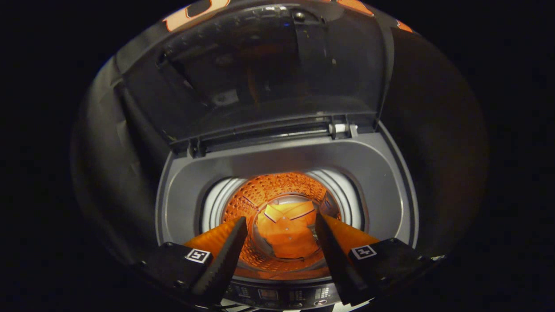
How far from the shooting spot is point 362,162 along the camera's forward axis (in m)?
0.188

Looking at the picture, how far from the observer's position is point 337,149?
195 millimetres

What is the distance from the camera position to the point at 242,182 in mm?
273

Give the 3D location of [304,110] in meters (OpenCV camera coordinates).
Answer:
(0.036, -0.072, 0.187)

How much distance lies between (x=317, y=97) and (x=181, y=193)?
27.3 centimetres

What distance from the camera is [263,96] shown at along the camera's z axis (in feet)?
0.569

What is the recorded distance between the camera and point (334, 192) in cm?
23.2

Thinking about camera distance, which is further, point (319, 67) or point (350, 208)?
point (350, 208)

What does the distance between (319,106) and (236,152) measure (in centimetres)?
13.9

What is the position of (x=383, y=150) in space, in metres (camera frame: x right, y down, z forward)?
(0.145, -0.010, 0.163)

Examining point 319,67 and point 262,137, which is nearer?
point 319,67

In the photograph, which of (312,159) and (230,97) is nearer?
(230,97)

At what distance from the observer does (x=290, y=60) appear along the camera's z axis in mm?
134

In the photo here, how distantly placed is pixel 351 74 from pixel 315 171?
19.4 centimetres

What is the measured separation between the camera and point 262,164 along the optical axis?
0.225 metres

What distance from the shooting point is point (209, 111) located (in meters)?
0.186

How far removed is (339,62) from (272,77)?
0.283 ft
